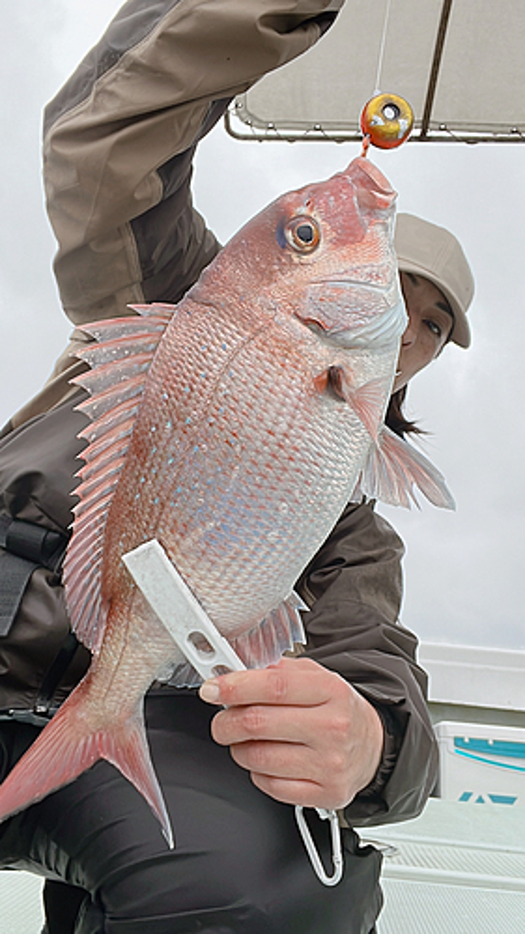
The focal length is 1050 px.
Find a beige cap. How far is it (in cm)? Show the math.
Position in the image: (438, 266)
Edge pixels: (406, 215), (469, 342)
Apparent size = √((469 - 406)² + (342 - 215)²) = 142 px
Actual size ≈ 14.0 cm
Distance = focal length · actual size / apparent size = 1050 · 14.0 / 142 = 103.5 cm
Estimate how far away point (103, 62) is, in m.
0.653
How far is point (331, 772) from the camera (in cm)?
54.3
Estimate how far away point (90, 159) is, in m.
0.643
